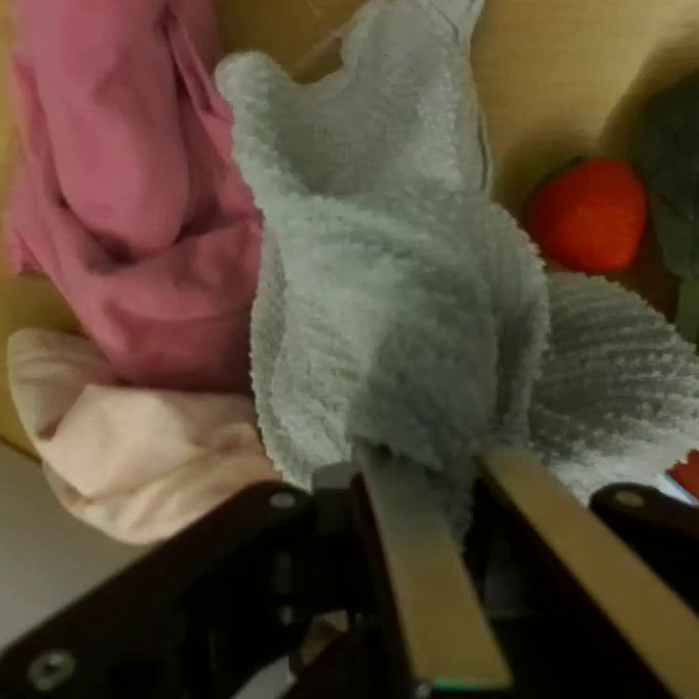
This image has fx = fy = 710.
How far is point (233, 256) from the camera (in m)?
0.298
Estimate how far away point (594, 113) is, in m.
0.292
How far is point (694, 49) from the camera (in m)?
0.277
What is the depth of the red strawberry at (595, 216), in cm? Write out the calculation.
Physical size ≈ 4.9 cm
Edge pixels: (522, 216), (647, 216)
Size in pixels = 647 - 522 = 125 px
Distance from the camera = focal length · physical size / size in pixels = 710 · 4.9 / 125 = 27.8 cm
